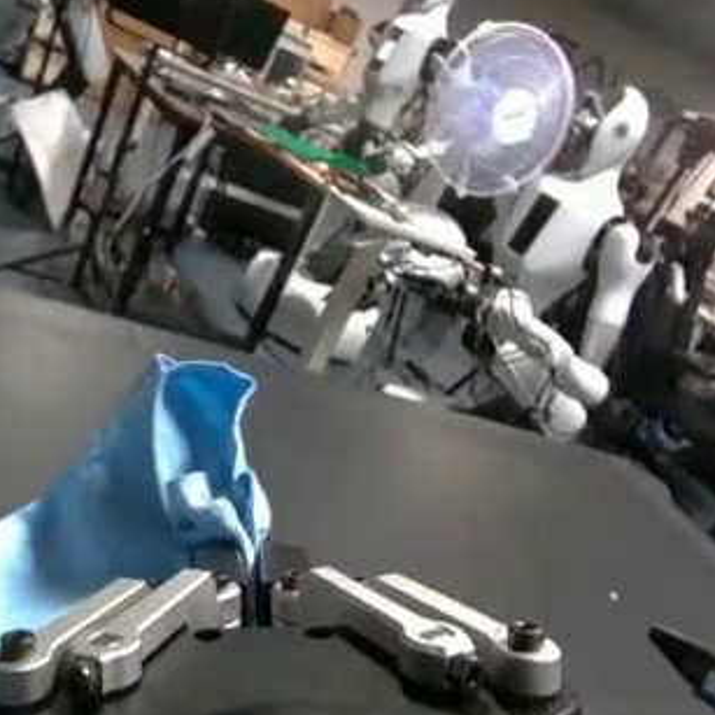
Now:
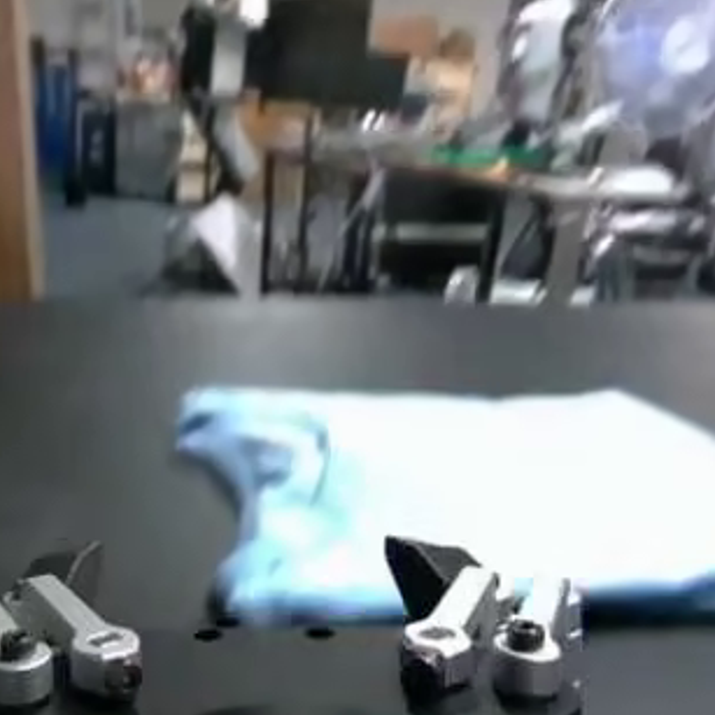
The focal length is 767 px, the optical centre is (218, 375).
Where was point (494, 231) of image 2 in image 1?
[306, 223]
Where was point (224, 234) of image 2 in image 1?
[47, 132]
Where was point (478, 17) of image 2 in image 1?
[366, 5]
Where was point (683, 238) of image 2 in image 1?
[461, 294]
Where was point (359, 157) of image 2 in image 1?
[199, 103]
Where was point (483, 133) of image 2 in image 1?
[330, 122]
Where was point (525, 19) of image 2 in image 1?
[397, 26]
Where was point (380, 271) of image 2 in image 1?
[199, 220]
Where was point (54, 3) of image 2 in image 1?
out of view
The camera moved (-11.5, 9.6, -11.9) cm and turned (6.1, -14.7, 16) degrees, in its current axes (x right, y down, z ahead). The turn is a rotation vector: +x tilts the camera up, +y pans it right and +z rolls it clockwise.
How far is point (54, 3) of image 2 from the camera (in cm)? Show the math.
Match in image 1: out of view, so can't triangulate
Estimated depth: about 714.4 cm
